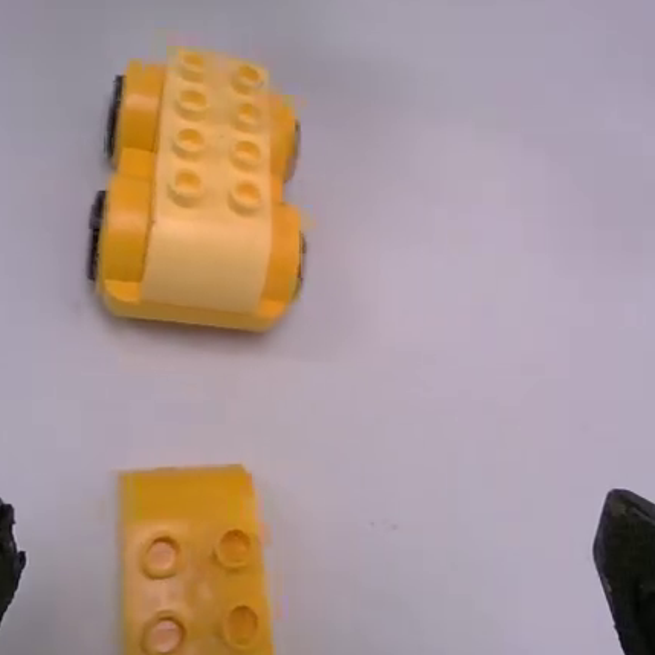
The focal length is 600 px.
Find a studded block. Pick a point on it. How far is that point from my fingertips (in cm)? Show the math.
Where the fingertips would meet: pixel (307, 529), depth ≈ 9.5 cm
Studded block: pixel (196, 568), depth ≈ 13.3 cm
Forward = object depth - fingertip depth = 13.3 - 9.5 = 3.8 cm
Right of the fingertips ≈ -2.4 cm
Down from the fingertips ≈ 2.3 cm
Distance = √(forward² + right² + down²) = √(3.8² + (-2.4)² + 2.3²) = 5.0 cm
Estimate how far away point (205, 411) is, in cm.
17.3
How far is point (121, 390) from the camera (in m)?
0.168
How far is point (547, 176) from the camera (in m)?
0.282
